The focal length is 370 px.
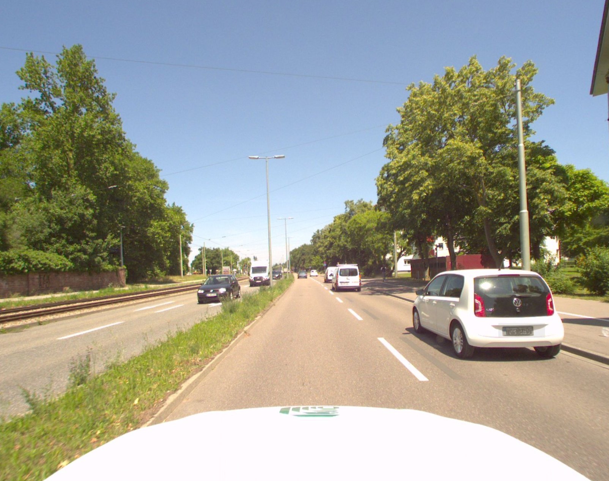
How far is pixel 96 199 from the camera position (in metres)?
40.0

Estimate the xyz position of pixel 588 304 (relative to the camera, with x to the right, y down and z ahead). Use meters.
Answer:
(8.78, 1.97, 11.25)

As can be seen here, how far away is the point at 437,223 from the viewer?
26624mm

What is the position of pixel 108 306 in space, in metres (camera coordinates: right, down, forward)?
(-10.30, 3.45, 19.10)

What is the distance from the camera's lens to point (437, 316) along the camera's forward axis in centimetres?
702

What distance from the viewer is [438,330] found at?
23.1 ft

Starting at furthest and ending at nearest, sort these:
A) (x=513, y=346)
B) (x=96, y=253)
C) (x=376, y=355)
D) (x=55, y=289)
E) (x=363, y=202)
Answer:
(x=363, y=202) > (x=96, y=253) > (x=55, y=289) > (x=376, y=355) > (x=513, y=346)

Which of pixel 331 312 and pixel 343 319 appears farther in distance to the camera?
pixel 331 312

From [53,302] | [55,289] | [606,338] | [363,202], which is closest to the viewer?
[606,338]

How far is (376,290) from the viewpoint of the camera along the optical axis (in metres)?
24.5

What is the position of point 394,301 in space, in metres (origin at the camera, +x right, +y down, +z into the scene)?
(4.17, 2.81, 16.86)

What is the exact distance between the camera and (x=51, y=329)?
11.9 meters

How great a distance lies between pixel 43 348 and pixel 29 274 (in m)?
27.3

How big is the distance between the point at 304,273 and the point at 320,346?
191 ft

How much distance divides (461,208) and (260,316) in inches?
748

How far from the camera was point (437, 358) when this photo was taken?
6.12 meters

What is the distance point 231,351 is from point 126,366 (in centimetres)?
193

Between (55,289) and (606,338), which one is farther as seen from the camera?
(55,289)

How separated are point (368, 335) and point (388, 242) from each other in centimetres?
3940

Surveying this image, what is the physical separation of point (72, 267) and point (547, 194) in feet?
123

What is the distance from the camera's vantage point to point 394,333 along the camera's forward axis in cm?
840

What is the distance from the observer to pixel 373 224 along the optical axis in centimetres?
4544
